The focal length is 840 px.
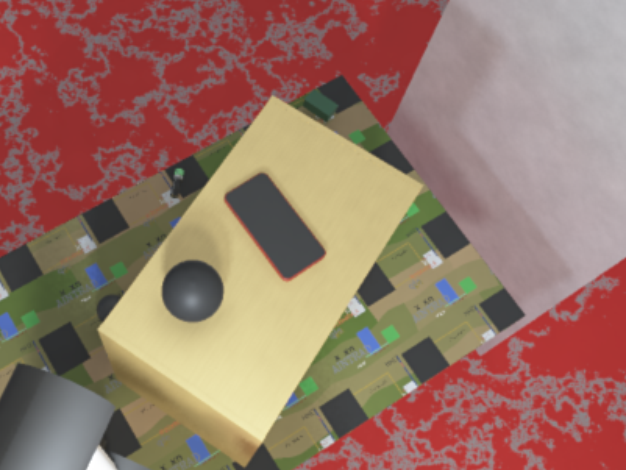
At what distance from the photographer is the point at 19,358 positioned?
4.145 feet

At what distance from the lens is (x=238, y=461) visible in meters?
1.24

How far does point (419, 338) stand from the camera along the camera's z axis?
136.9cm

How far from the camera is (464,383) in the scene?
220.5 centimetres

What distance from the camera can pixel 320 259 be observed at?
105.7 cm

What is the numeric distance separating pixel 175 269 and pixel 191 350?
104 millimetres

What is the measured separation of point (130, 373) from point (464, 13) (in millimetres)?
889

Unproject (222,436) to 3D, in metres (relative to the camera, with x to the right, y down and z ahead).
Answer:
(-0.122, 0.270, 1.123)

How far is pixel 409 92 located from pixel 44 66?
44.33 inches

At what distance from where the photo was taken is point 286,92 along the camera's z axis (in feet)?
8.00

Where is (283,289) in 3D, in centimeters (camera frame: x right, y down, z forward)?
(-3.7, 6.8, 104.3)

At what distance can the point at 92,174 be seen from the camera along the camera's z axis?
226.4cm

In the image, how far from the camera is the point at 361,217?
1.09 metres

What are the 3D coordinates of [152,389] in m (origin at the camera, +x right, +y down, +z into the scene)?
(-0.222, 0.213, 1.142)

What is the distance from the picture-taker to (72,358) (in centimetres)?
127.6
